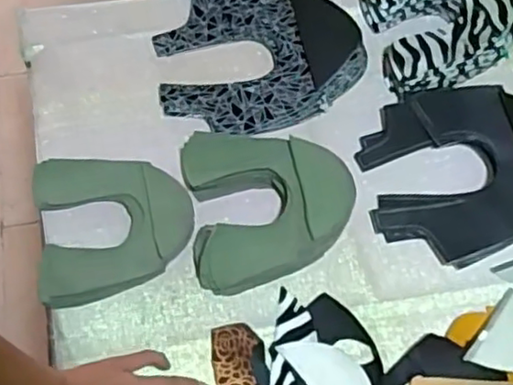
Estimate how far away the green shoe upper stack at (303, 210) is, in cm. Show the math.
Edge pixels: (187, 186), (355, 186)
Real span ≈ 18.1 cm
Apparent span = 355 − 187 = 168 px
Focal length ≈ 640 px
Depth = focal length × real span / apparent span = 640 × 18.1 / 168 = 69.0 cm
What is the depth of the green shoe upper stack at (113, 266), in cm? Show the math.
Edge pixels: (36, 207), (193, 208)
Real span ≈ 16.9 cm
Apparent span = √((193 − 36)² + (208 − 207)²) = 157 px
Depth = focal length × real span / apparent span = 640 × 16.9 / 157 = 68.9 cm
